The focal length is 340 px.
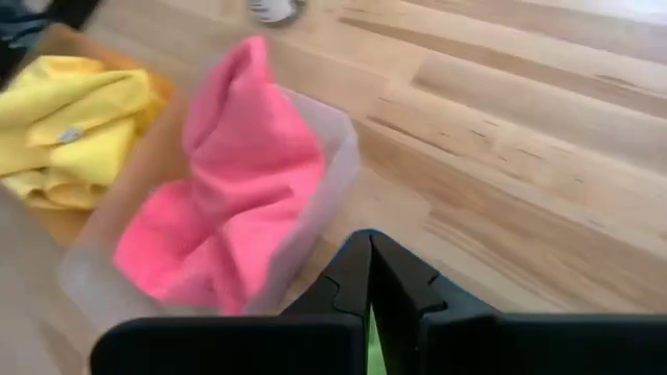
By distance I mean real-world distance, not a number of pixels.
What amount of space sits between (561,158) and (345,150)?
0.583 ft

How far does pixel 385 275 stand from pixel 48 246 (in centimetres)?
51.2

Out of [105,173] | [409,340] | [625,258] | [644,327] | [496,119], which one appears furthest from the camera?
[105,173]

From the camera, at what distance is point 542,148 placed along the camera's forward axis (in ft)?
0.920

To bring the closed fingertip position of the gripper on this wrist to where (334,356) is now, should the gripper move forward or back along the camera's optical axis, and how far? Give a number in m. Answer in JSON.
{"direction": "back", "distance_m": 0.074}

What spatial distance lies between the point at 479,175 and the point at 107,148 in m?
0.368

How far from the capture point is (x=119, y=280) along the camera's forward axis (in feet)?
1.190

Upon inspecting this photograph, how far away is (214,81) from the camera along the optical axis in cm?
27.4

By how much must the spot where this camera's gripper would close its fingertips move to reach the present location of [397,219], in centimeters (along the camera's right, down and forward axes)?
(4.2, 0.9, 19.2)

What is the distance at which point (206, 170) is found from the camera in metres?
0.288

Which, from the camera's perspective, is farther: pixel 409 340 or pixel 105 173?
pixel 105 173

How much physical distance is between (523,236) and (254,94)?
0.238m

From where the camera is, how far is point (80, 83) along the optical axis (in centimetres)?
33.7

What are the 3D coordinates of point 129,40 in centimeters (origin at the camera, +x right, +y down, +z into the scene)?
(-30.1, -21.4, 48.1)

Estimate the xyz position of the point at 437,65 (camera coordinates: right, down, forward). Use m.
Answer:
(0.096, -0.120, 0.327)

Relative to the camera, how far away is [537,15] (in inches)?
12.20

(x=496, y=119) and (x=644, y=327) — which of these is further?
(x=496, y=119)

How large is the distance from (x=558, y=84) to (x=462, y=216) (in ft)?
0.465

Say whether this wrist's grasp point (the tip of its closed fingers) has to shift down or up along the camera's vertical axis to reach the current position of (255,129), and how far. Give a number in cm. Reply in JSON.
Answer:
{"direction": "up", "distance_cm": 6.5}

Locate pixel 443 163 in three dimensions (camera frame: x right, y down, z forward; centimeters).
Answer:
(9.4, -2.3, 30.2)

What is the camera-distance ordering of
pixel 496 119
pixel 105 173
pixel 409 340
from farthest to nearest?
pixel 105 173, pixel 496 119, pixel 409 340

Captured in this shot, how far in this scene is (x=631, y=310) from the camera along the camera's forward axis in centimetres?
23.6

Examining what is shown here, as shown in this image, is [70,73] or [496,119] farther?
[70,73]

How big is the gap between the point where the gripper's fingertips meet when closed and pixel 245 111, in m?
0.184

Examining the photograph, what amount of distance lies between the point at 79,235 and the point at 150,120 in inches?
5.23

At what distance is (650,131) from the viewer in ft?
0.853

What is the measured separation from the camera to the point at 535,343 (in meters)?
0.034
